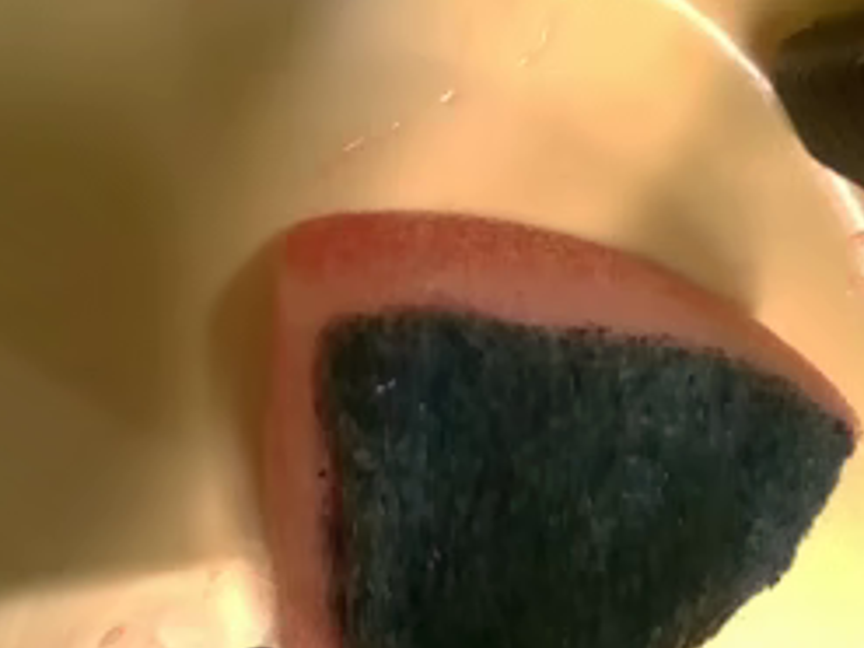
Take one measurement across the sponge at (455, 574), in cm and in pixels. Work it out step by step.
Real size ~ 4.2 cm
Opposite edges: (278, 574), (781, 574)
Apparent size = 781 - 278 = 503 px
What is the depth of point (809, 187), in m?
0.12
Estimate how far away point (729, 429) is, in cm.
9.0
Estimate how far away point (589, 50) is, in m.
0.11
